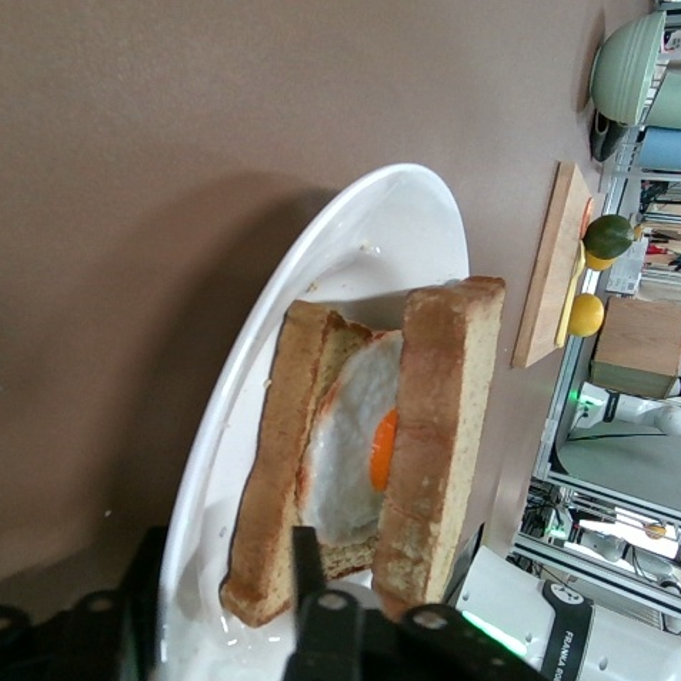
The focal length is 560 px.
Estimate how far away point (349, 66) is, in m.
0.192
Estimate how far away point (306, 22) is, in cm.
16.6
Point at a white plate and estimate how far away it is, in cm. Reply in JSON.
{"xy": [387, 239], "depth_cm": 20.2}
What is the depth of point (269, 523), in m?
0.180
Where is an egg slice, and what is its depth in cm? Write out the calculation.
Location: (340, 503)
Opposite edges: (334, 545), (362, 347)
Size in pixels = √((362 − 334)² + (545 − 347)²) = 200 px
Real size ≈ 7.3 cm
Depth = focal length × real size / size in pixels = 560 × 7.3 / 200 = 20.4 cm
